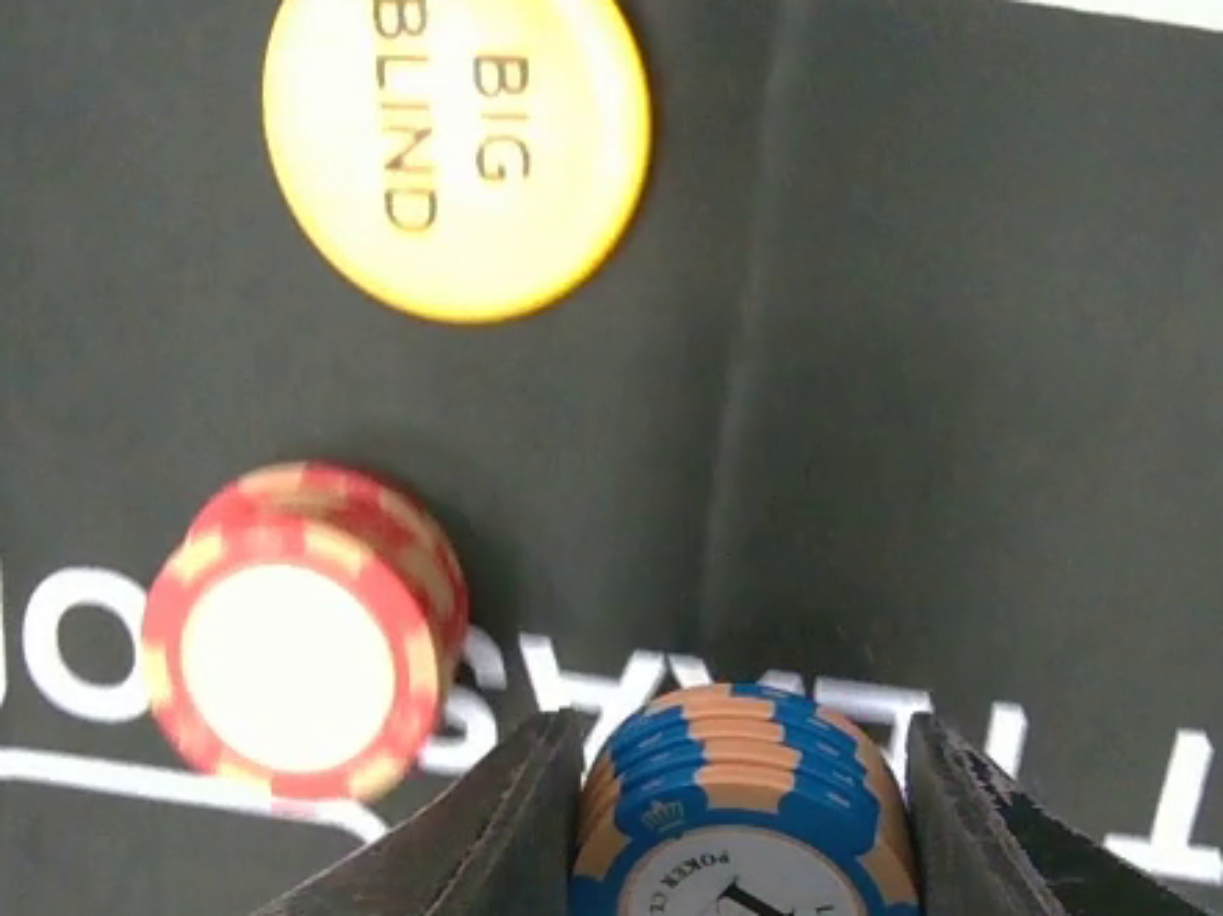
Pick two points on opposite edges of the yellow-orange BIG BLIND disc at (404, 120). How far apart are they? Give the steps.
True span ≈ 4.8 cm
Edges: (267, 120), (648, 120)
Span in the image = 648 − 267 = 381 px
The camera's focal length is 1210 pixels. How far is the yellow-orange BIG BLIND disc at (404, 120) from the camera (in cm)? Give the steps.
Distance from the camera = focal length × true span / span in the image = 1210 × 4.8 / 381 = 15.2 cm
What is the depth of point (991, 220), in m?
0.15
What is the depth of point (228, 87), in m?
0.15
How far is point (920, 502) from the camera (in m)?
0.16
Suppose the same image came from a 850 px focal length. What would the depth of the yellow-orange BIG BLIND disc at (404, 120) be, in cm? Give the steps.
Distance from the camera = focal length × true span / span in the image = 850 × 4.8 / 381 = 10.7 cm
